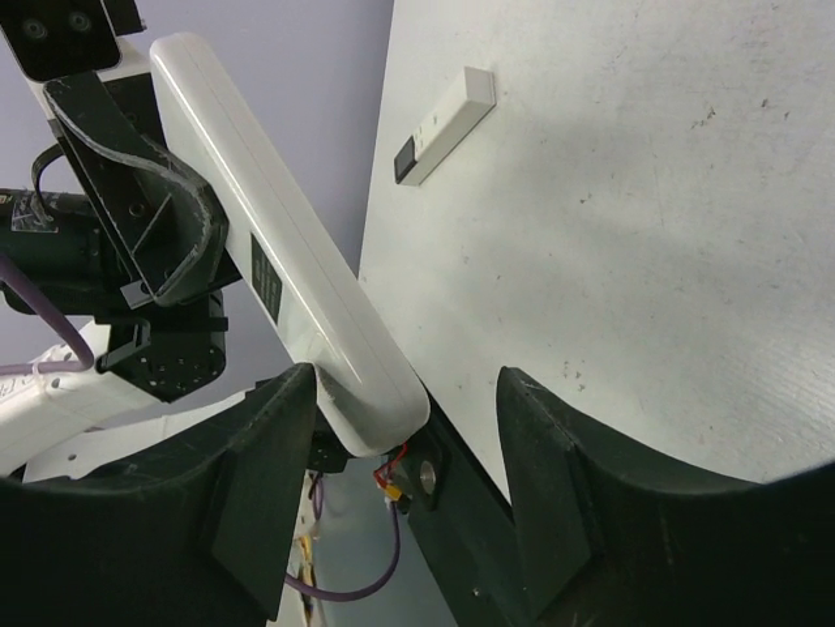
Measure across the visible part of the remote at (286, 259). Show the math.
Actual span ≈ 12.9 cm
Edge pixels: (153, 45), (400, 443)
Span in the image = √((400 - 153)² + (443 - 45)²) = 468 px
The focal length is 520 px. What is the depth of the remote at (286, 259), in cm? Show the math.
Distance = focal length × actual span / span in the image = 520 × 12.9 / 468 = 14.3 cm
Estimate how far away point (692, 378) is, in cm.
23.0
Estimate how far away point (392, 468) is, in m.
0.546
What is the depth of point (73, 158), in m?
0.220
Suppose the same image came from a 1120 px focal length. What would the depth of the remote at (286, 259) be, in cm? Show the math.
Distance = focal length × actual span / span in the image = 1120 × 12.9 / 468 = 30.9 cm
